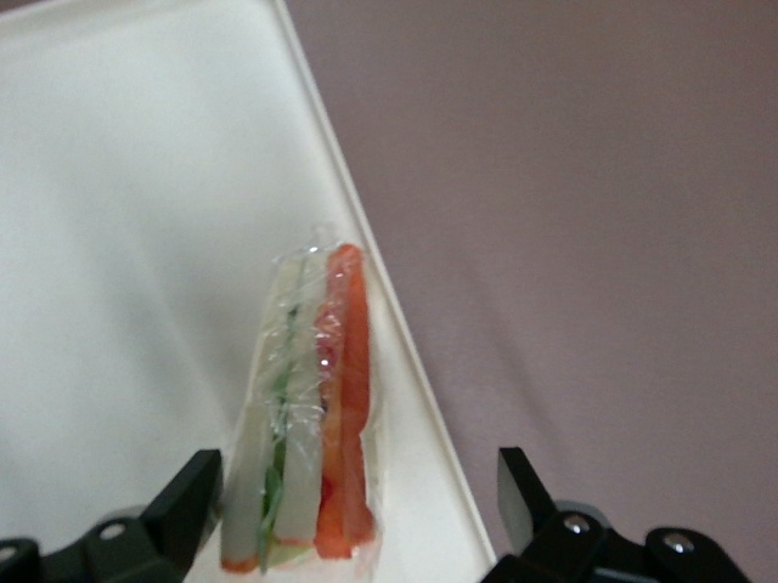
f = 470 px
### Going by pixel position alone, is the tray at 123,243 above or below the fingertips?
In the camera image, the tray at 123,243 is above the fingertips.

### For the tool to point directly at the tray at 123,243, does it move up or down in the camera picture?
In my own camera frame, to point at the tray at 123,243 I have to go up.

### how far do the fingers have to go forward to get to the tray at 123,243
Projected onto the approach axis, the distance from the fingertips to the tray at 123,243 comes to 4 inches.

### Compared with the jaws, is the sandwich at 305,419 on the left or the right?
Aligning the TCP with the sandwich at 305,419 requires a shift to the left.

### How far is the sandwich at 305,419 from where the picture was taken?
The scene depth at the sandwich at 305,419 is 6 inches.

